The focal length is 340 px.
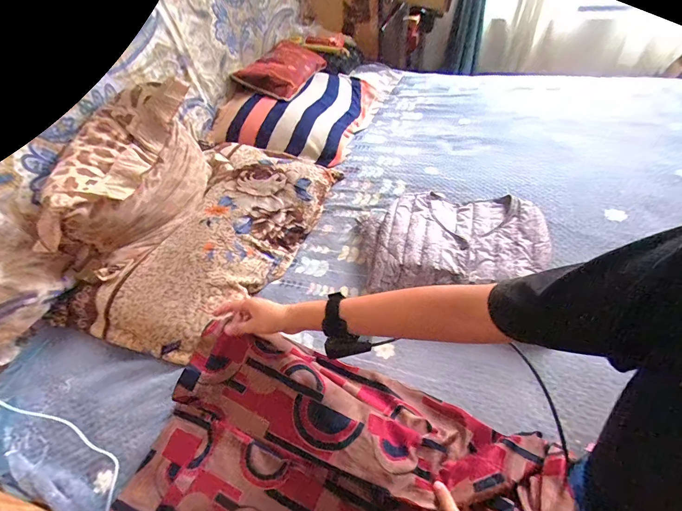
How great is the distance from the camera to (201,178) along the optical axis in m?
0.89

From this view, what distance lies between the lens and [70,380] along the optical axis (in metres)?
0.64

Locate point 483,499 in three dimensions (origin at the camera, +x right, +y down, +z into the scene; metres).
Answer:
(0.192, 0.328, 0.452)

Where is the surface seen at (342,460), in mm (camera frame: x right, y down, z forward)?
(2, 291, 477)

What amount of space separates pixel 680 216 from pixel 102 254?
1383 mm

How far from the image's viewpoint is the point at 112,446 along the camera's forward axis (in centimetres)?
56.0

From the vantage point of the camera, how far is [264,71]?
44.32 inches

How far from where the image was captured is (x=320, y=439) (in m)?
0.49

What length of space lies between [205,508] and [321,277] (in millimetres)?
474

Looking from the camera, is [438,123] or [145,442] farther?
[438,123]

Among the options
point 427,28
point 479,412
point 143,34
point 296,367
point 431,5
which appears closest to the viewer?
point 296,367

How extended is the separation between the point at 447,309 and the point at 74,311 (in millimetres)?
769

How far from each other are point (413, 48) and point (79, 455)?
2.72m

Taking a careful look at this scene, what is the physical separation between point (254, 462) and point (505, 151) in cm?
104.7

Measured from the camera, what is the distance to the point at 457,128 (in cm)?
119.3

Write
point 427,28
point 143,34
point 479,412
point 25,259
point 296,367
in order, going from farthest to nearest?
point 427,28 → point 143,34 → point 25,259 → point 479,412 → point 296,367

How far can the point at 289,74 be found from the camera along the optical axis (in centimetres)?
114.8

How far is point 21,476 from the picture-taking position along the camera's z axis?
1.696 feet

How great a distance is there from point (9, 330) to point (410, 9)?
8.001 feet

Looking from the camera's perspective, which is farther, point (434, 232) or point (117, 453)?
point (434, 232)

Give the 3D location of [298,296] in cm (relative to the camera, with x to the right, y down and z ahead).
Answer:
(-9.8, 9.2, 76.6)

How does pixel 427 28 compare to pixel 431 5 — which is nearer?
pixel 431 5

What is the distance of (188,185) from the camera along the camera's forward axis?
84.0 cm
